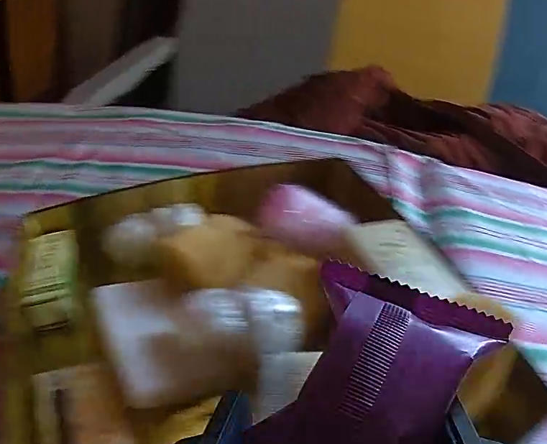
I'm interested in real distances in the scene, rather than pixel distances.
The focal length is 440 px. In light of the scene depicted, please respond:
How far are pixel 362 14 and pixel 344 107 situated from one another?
1.410ft

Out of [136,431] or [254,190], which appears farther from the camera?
[254,190]

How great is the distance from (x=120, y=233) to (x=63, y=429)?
6.12 inches

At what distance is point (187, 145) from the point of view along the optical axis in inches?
19.71

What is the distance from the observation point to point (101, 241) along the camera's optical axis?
0.34 meters

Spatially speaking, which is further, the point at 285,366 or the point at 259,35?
the point at 259,35

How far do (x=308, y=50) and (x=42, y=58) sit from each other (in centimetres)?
80.7

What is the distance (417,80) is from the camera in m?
0.95

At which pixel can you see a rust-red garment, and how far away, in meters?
(449,126), 0.627 meters

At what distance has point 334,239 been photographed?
30.0 cm

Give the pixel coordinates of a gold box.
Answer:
(197,198)

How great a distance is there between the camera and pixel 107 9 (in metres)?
1.24

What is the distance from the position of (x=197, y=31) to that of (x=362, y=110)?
0.56 meters

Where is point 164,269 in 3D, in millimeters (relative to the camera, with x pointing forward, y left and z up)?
(293, 74, -31)

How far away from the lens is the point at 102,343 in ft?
0.88

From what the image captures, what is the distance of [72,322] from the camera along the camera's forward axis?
28.3 cm

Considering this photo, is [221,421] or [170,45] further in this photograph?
[170,45]

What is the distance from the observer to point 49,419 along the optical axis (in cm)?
20.2

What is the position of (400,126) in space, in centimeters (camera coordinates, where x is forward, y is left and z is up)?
(65.2, -19.0, 15.2)

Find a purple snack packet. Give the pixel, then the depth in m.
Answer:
(377, 391), 0.089 m
